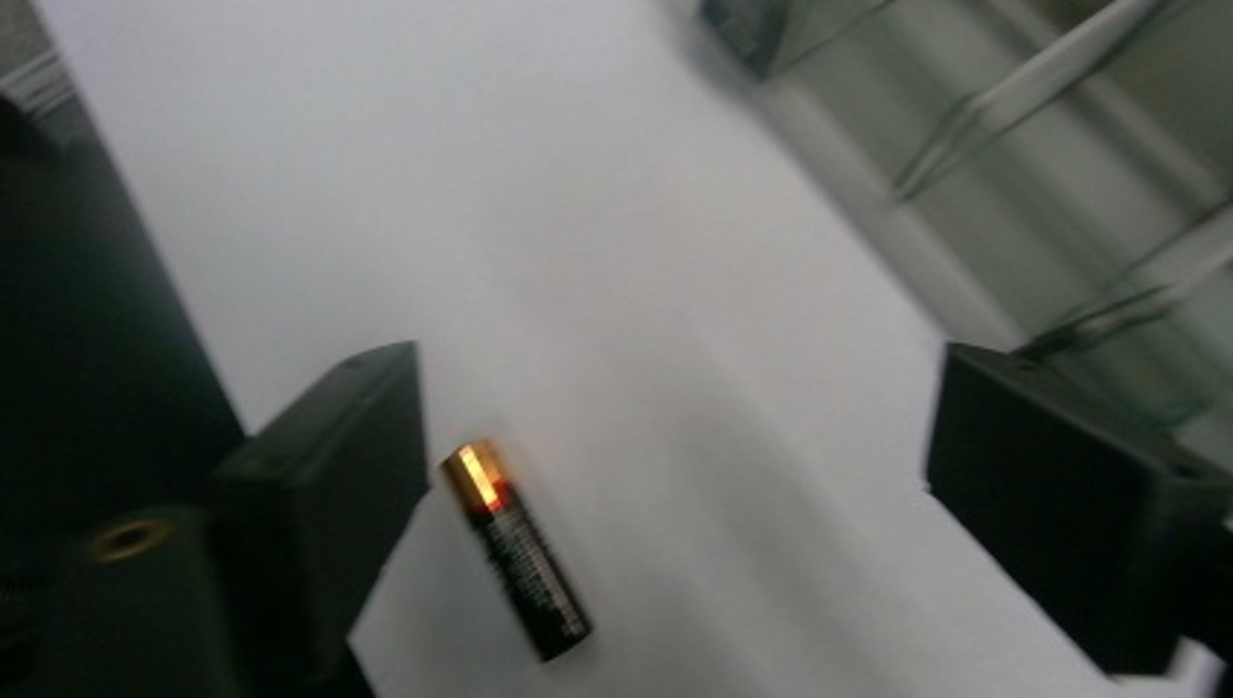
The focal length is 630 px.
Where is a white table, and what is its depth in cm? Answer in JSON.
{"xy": [655, 292], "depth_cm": 16.3}
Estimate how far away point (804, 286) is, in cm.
16.0
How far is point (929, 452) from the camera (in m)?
0.094
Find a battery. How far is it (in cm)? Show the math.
Location: (519, 554)
Endpoints: (462, 445), (569, 649)
Span in pixels = sqrt((569 - 462)**2 + (649 - 445)**2) = 230 px
Real span ~ 5.0 cm
Depth = focal length * real span / span in pixels = 630 * 5.0 / 230 = 13.7 cm
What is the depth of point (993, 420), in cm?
7.9
